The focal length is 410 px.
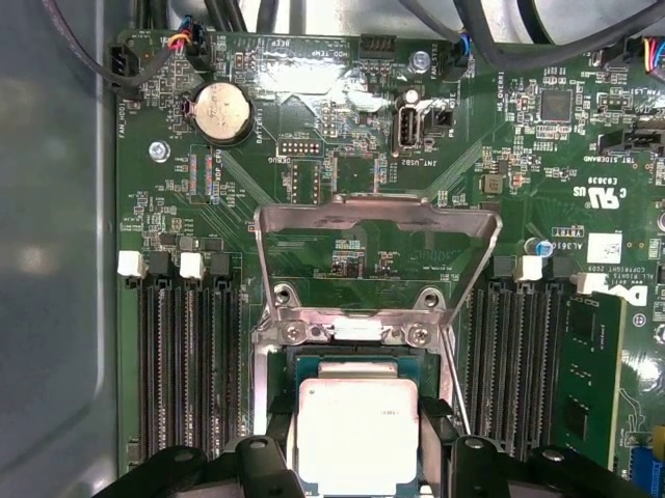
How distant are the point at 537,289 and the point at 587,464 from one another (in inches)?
2.77

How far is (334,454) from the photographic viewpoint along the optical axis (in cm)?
14.4

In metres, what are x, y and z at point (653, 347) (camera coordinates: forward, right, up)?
(0.160, 0.127, -0.037)

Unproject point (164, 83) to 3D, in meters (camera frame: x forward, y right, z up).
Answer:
(0.150, -0.062, 0.063)

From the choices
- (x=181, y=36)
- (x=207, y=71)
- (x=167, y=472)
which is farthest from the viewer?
(x=207, y=71)

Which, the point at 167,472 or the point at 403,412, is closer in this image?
the point at 167,472

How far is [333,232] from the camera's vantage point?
0.510 feet

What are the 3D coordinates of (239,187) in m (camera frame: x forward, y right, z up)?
(0.154, -0.035, 0.025)

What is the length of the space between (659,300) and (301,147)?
0.496ft

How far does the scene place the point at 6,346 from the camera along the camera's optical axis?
105 millimetres

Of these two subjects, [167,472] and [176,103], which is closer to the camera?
[167,472]

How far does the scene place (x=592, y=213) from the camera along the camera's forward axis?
0.157 meters

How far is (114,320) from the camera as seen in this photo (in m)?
0.155

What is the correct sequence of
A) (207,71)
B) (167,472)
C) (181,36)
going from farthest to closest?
1. (207,71)
2. (181,36)
3. (167,472)

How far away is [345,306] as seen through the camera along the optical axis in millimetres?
157

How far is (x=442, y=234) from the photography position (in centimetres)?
15.6

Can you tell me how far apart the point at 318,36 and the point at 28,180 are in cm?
10.6

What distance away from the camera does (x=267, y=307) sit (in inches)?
6.19

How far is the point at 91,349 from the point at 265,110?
0.107 metres

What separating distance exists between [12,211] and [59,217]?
20 mm

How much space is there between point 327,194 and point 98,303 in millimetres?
93

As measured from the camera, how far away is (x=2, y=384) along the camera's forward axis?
10.5 centimetres

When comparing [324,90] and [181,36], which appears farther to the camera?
[324,90]
